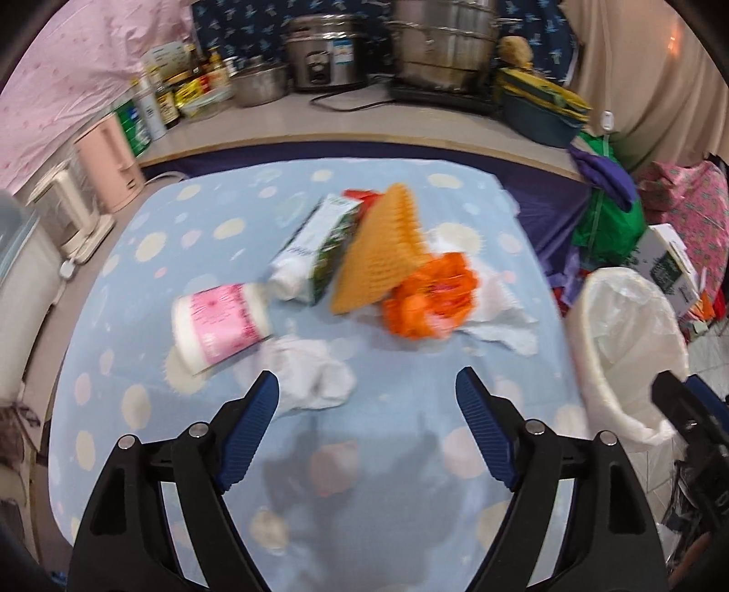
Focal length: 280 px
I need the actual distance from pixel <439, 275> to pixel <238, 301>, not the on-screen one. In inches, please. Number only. 7.2
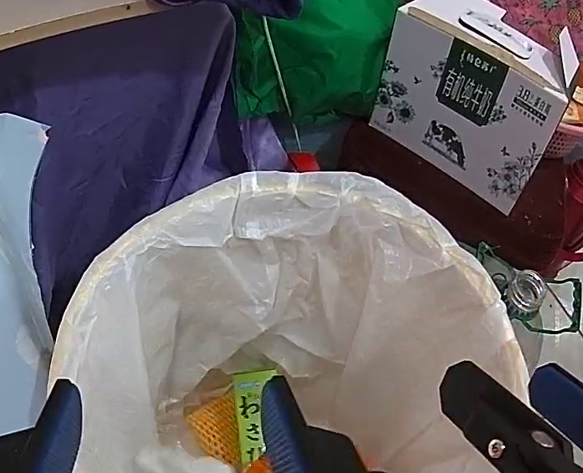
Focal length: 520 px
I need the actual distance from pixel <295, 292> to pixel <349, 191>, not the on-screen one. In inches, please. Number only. 3.6
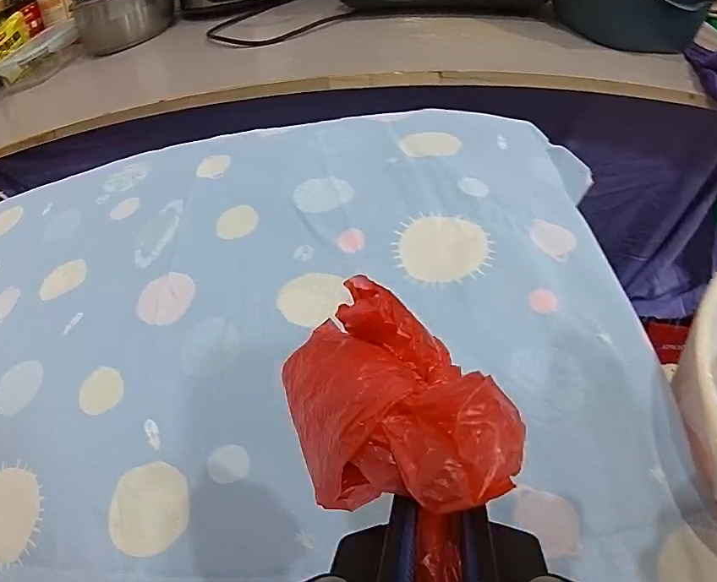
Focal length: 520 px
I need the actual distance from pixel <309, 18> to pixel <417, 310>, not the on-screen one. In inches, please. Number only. 22.1
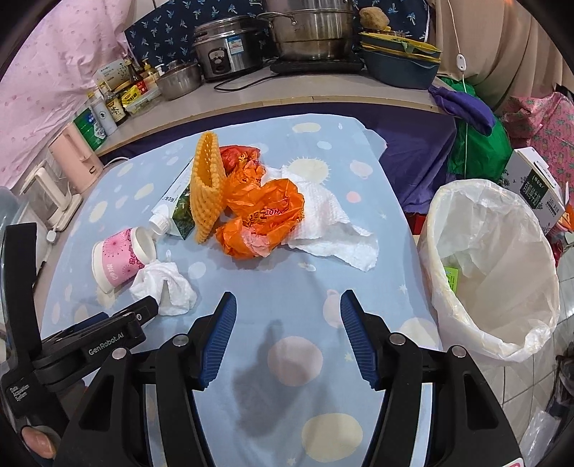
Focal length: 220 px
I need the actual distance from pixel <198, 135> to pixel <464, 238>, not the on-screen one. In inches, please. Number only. 22.3
